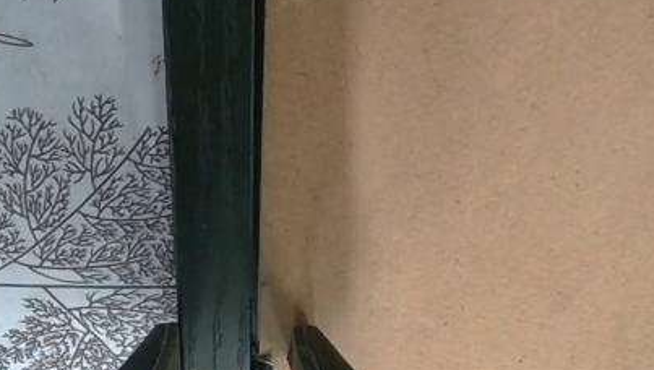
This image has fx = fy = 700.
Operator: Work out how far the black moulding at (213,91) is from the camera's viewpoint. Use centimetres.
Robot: About 13.1 centimetres.
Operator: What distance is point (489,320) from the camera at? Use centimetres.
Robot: That's 15.8 centimetres.
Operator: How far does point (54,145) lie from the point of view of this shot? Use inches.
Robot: 5.3 inches or so.
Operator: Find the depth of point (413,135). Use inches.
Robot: Depth: 5.5 inches.
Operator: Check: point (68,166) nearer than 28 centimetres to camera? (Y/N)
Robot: Y.
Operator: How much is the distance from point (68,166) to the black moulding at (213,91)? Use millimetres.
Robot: Straight line: 34 millimetres.
